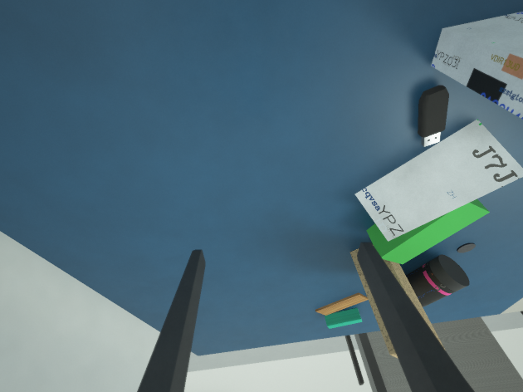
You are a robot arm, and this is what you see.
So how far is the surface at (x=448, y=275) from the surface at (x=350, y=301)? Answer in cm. 16.5 centimeters
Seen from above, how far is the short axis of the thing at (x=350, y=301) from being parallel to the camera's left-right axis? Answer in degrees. 51°
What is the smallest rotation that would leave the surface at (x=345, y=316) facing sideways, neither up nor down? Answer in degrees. 1°
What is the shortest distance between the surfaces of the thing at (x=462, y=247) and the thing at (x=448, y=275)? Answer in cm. 1.3 centimeters
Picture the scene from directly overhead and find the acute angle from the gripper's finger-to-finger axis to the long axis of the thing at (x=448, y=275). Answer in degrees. 64°
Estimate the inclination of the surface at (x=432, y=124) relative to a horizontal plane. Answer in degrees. 0°
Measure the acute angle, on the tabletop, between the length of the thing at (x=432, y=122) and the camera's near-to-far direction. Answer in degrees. 18°
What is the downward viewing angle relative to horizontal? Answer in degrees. 44°
